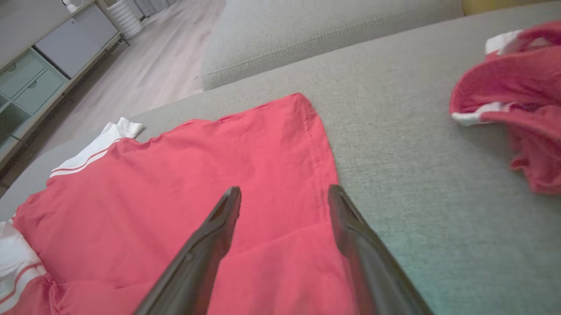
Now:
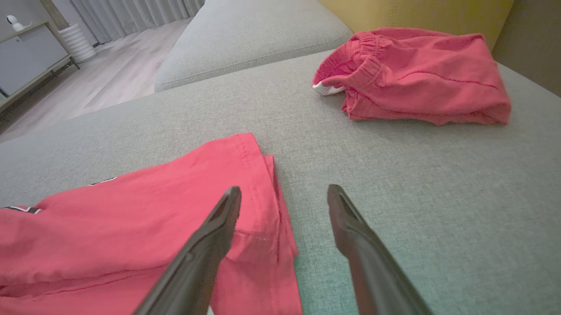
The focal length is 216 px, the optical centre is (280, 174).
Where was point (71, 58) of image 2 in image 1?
[121, 35]
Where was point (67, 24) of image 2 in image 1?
[115, 1]
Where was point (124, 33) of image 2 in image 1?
[167, 3]
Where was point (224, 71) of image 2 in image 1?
[280, 55]
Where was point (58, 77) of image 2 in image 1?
[112, 55]
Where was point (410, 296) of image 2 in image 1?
on the gripper
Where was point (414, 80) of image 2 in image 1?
out of view
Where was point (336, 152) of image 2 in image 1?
[514, 262]
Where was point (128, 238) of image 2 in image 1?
out of view
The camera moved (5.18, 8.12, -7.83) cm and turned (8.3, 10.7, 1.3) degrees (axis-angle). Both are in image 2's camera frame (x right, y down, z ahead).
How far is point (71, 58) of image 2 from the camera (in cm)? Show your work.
Match in image 1: (121, 35)
Lens distortion: too large to triangulate
Depth: about 227.7 cm
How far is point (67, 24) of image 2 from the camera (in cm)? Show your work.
Match in image 1: (115, 1)
Lens distortion: too large to triangulate
Depth: about 240.1 cm
